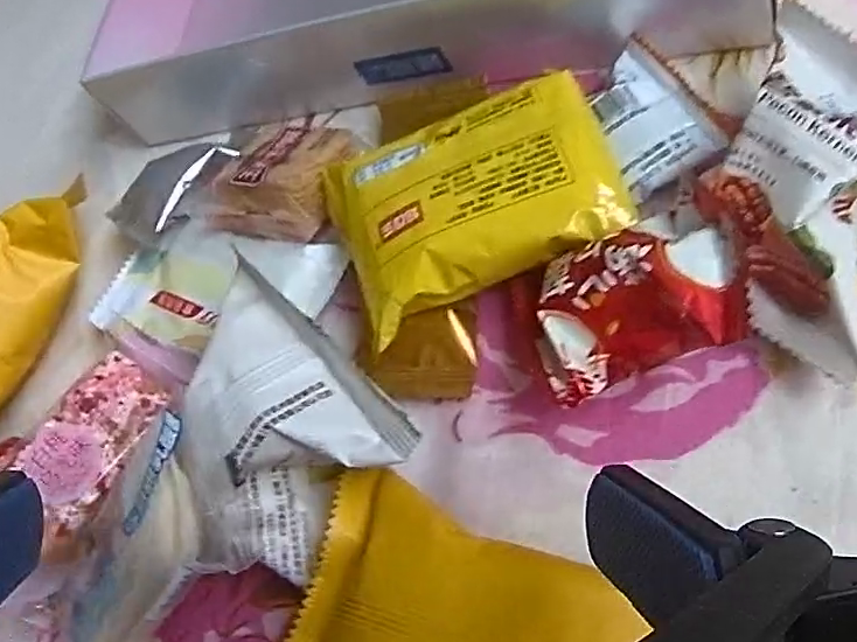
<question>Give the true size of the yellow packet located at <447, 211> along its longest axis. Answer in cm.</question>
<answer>My estimate is 7.8 centimeters.</answer>
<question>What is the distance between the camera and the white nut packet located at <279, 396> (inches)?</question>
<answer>Its depth is about 8.5 inches.</answer>
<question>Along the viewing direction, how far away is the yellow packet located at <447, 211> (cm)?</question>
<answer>23.2 centimeters, roughly.</answer>
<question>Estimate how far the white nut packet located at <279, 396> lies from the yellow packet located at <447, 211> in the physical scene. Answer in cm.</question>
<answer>Looks like 6.7 centimeters.</answer>
